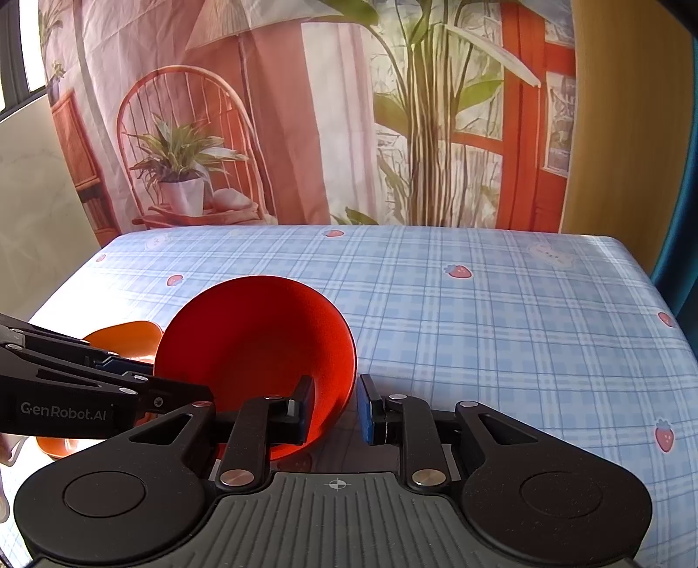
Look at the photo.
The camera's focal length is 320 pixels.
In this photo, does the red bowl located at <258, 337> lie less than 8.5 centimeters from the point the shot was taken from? Nope.
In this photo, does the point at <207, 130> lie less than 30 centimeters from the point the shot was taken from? Nope.
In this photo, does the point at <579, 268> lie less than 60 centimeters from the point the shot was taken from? Yep.
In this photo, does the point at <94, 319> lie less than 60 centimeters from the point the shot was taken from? Yep.
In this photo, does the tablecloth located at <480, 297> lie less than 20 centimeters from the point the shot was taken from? Nope.
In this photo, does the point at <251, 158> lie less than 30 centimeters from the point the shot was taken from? Nope.
